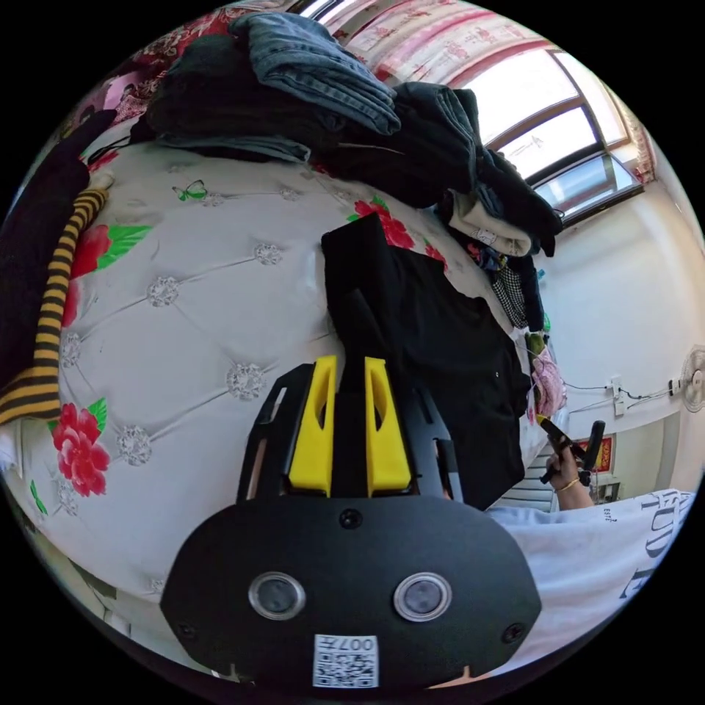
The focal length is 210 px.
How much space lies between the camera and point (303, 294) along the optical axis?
258mm

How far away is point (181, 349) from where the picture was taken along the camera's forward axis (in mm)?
164

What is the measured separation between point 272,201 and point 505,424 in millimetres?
694

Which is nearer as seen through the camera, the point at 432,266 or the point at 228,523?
the point at 228,523

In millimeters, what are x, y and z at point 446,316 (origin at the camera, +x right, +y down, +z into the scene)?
(197, -91, 423)

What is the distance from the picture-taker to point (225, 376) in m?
0.18

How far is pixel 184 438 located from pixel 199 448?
0.02 m

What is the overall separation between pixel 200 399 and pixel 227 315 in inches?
3.67

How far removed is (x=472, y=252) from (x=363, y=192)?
1.698 ft

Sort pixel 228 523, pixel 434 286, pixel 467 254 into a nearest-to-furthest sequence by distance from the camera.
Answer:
pixel 228 523 < pixel 434 286 < pixel 467 254

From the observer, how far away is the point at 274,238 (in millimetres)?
254

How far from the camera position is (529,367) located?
86.6 centimetres

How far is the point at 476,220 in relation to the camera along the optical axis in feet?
1.75

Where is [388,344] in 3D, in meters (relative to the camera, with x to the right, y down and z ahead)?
(0.041, -0.017, 0.259)

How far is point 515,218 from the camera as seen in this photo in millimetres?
462

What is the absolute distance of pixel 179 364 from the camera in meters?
0.16

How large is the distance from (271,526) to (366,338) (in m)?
0.21

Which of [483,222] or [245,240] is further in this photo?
[483,222]

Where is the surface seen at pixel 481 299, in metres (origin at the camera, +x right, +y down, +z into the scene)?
(0.390, -0.184, 0.561)

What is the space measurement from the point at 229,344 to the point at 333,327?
131mm

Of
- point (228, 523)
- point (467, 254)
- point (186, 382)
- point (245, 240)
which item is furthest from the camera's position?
point (467, 254)

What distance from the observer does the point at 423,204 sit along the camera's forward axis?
1.769 feet

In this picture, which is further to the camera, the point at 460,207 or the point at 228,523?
the point at 460,207
